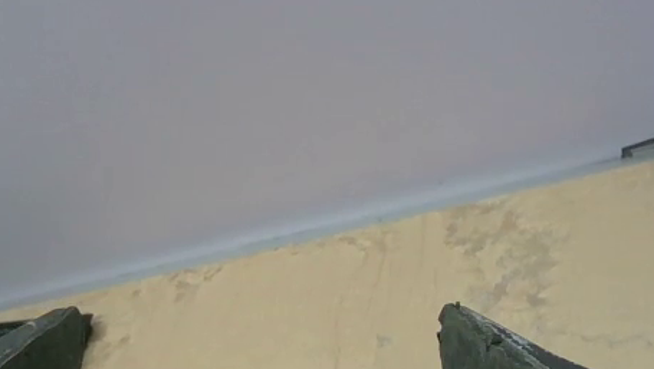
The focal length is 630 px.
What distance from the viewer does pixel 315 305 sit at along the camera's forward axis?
0.70m

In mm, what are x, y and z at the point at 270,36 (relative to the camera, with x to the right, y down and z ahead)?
(-60, -152, 662)

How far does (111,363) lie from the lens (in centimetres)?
71.7

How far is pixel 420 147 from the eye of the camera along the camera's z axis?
0.76m

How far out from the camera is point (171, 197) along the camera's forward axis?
786 millimetres

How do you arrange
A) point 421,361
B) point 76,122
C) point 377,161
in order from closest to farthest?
1. point 421,361
2. point 76,122
3. point 377,161

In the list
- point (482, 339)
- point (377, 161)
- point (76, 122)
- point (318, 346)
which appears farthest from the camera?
point (377, 161)

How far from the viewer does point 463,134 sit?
2.462 ft

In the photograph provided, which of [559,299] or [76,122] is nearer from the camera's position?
[559,299]

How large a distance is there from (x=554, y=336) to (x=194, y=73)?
1.481ft

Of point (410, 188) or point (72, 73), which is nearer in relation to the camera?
point (72, 73)

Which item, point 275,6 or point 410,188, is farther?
point 410,188

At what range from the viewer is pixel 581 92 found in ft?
2.38

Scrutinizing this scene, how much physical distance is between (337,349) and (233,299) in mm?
163

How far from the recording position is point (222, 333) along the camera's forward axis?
0.71m

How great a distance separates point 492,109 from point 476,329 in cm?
63.6

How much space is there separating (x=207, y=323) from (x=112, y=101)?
28.1 cm

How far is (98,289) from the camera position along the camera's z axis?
32.70 inches

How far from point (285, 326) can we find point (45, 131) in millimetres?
363

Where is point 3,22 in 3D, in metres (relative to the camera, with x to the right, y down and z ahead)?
(-0.336, -0.169, 0.631)

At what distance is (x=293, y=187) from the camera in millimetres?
785

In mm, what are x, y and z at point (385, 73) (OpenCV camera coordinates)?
(61, -117, 696)

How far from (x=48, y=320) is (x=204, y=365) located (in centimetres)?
58.8
